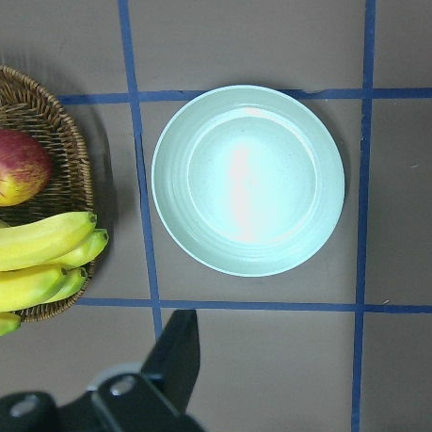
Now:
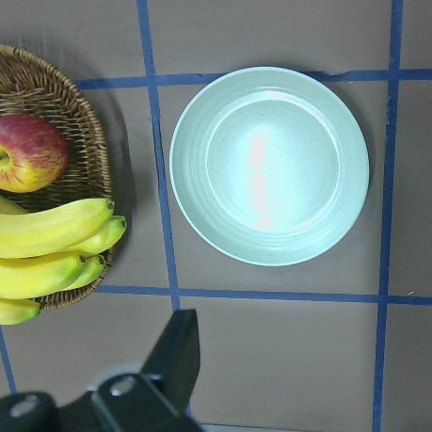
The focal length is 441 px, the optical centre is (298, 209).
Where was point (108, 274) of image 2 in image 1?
[89, 286]
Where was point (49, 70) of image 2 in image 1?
[32, 86]
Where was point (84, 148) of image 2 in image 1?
[66, 162]
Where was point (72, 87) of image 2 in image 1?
[55, 102]
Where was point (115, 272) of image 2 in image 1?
[96, 284]
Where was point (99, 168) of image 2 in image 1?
[81, 181]
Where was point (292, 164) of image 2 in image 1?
[271, 178]
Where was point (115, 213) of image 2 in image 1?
[97, 226]
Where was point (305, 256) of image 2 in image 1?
[284, 267]
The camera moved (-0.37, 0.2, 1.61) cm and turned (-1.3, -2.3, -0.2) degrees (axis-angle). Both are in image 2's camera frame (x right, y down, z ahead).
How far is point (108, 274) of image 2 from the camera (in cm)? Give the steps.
In image 1: (89, 286)
Lens distortion: small
Corrected for the turn = (89, 286) rotated by (1.3, 2.3, 0.2) degrees = (111, 274)
Parallax in x = 111 - 108 = 3 px, too small to triangulate
Depth ≈ 51.3 cm
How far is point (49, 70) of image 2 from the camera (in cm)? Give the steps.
In image 1: (32, 86)
Lens distortion: small
Corrected for the turn = (32, 86) rotated by (1.3, 2.3, 0.2) degrees = (54, 77)
Parallax in y = 77 - 70 = 7 px, too small to triangulate
Depth ≈ 41.8 cm
